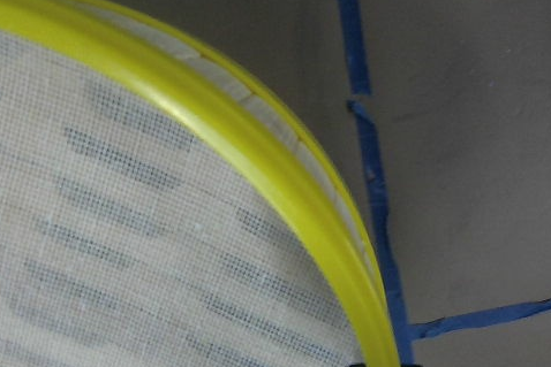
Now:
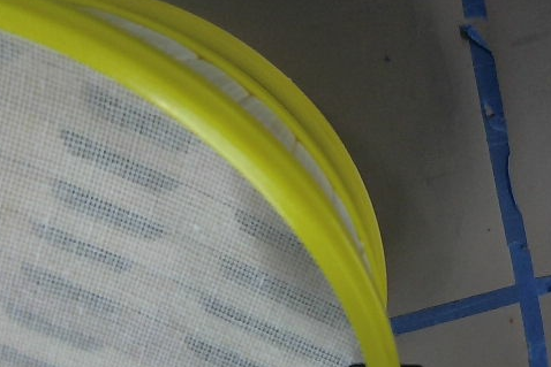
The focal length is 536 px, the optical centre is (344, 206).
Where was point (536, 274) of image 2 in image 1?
[410, 321]
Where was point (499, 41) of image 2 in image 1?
[382, 117]
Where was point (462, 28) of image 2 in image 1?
[349, 102]
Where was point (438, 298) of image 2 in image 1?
hidden
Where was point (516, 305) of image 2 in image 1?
hidden
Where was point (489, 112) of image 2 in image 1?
[371, 176]
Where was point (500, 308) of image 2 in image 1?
hidden
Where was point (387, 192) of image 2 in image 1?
hidden
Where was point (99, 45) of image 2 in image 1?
moved
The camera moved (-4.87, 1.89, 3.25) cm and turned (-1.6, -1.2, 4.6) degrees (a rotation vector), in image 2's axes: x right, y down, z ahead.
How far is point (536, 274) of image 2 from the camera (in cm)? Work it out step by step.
Match in image 1: (410, 321)
Lens distortion: small
Without the rotation = (410, 321) rotated by (1.6, 1.2, -4.6) degrees = (429, 300)
Parallax in x = 429 - 536 = -107 px
Pixels from centre = 429 - 344 = 85 px
Depth = (focal length * move right - pixels from centre * move ahead) / parallax = (536 * (-4.87) - 85 * 3.25) / (-107) = (-2610.32 - 276.25) / (-107) = -2886.57 / (-107) = 27.0 cm
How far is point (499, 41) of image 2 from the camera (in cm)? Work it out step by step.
Match in image 1: (382, 117)
Lens distortion: small
Without the rotation = (382, 117) rotated by (1.6, 1.2, -4.6) degrees = (386, 98)
Parallax in x = 386 - 499 = -113 px
Pixels from centre = 386 - 344 = 42 px
Depth = (focal length * move right - pixels from centre * move ahead) / parallax = (536 * (-4.87) - 42 * 3.25) / (-113) = (-2610.32 - 136.5) / (-113) = -2746.82 / (-113) = 24.3 cm
